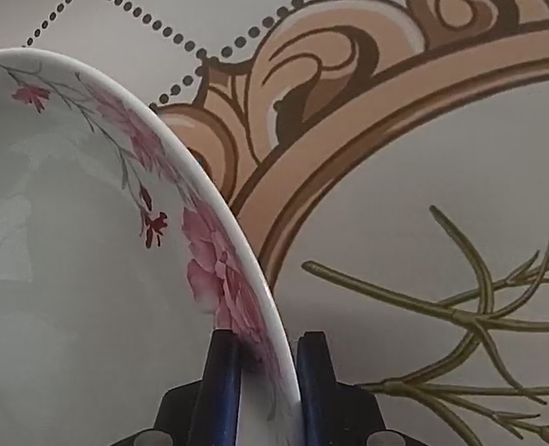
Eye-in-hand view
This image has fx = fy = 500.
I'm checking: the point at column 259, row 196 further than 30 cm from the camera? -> no
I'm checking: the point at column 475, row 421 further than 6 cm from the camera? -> yes
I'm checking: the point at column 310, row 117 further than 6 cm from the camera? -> yes
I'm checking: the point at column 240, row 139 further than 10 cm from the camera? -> yes
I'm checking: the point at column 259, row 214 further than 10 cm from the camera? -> yes
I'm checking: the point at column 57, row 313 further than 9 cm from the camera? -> yes
